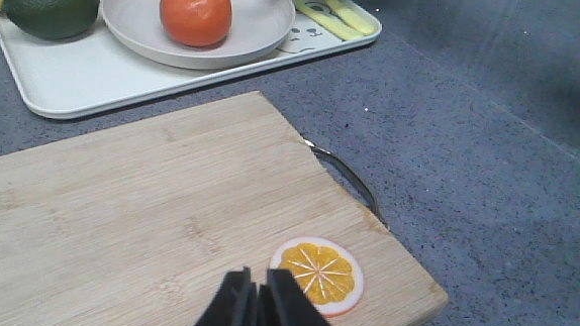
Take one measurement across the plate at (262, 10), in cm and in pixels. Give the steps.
True size ≈ 19.5 cm
Edge pixels: (103, 18), (294, 18)
Apparent size = 294 - 103 = 191 px
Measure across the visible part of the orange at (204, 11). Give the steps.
True size ≈ 6.9 cm
Edge pixels: (160, 11), (231, 11)
Apparent size = 231 - 160 = 71 px
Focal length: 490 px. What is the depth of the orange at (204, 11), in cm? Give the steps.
Depth = focal length × true size / apparent size = 490 × 6.9 / 71 = 47.6 cm
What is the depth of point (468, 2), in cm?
63.9
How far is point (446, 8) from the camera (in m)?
0.623
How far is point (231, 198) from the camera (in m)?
0.352
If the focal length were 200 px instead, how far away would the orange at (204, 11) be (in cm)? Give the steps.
Depth = focal length × true size / apparent size = 200 × 6.9 / 71 = 19.4 cm
